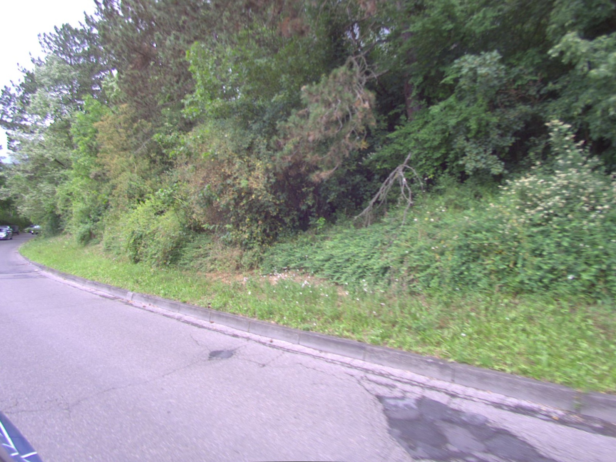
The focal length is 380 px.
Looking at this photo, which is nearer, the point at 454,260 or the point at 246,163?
the point at 454,260

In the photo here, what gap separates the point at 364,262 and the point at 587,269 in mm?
2979

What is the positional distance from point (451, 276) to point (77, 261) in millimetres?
14989

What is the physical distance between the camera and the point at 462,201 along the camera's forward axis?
714cm

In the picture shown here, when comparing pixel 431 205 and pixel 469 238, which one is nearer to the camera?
pixel 469 238

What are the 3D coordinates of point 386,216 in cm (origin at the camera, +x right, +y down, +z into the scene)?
(170, -30, 834)

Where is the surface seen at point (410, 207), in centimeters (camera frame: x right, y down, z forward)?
(183, -41, 687)

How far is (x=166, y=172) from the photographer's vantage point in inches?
702

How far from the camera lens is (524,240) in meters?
5.28

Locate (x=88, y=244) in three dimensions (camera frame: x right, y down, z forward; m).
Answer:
(-10.41, 0.62, 18.05)

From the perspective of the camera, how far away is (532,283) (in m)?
4.98

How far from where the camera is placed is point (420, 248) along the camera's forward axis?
605 cm

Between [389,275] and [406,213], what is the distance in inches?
62.0

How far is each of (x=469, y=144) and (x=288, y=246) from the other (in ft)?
13.2

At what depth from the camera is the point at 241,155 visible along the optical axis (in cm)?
833

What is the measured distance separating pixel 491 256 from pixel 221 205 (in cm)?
536

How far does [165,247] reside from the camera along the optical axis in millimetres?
9840

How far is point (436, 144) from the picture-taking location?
24.5 feet

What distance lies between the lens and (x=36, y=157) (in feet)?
86.6

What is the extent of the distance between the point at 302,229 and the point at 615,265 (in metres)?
6.03

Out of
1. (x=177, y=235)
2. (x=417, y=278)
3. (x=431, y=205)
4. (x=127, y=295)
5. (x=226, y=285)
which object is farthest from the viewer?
(x=177, y=235)

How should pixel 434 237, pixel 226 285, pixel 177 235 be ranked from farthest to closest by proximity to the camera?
pixel 177 235, pixel 226 285, pixel 434 237

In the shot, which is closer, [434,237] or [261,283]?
[434,237]
